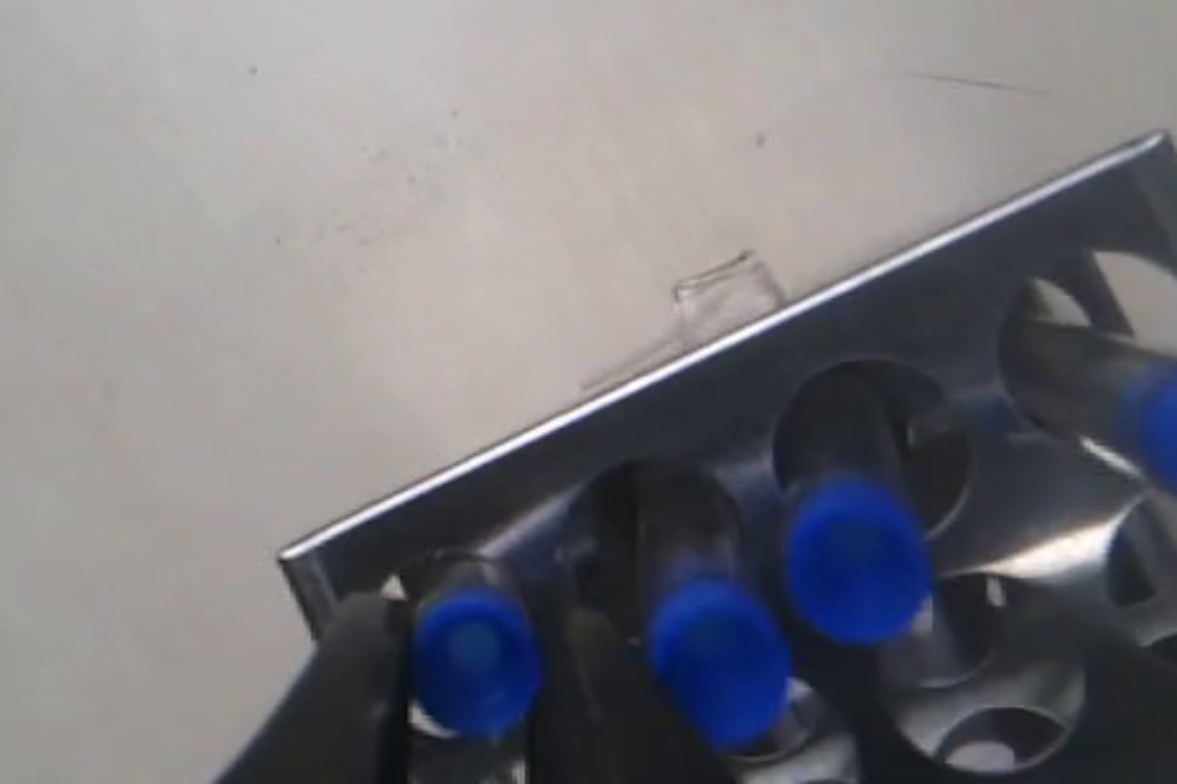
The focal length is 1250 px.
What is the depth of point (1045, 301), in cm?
13.8
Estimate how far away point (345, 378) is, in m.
0.235
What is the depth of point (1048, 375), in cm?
13.2
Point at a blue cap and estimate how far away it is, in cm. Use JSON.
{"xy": [854, 543], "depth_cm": 10.3}
